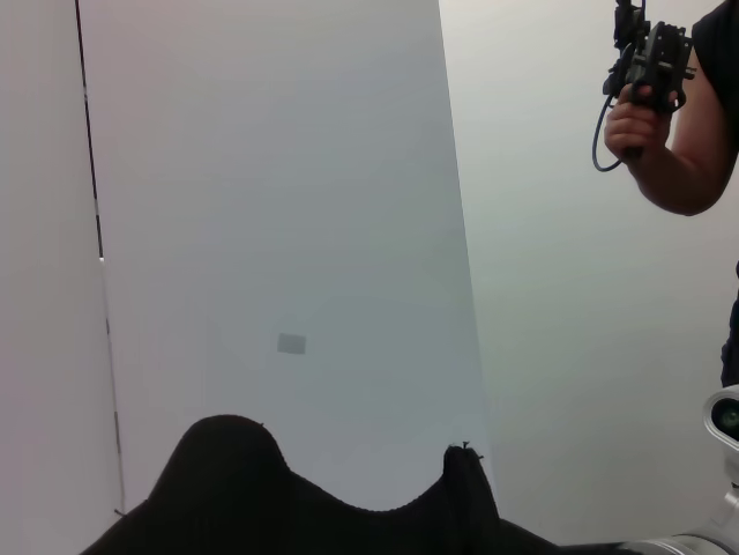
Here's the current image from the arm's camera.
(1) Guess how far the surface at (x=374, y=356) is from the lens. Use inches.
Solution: 30.4 in
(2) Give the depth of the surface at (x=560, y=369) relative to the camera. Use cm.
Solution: 192.9 cm
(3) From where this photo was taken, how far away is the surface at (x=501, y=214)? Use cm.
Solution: 194.9 cm
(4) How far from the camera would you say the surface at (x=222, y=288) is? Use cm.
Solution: 78.7 cm
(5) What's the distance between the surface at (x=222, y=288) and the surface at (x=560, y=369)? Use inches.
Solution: 53.5 in
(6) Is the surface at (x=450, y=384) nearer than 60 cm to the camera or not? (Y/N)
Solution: N
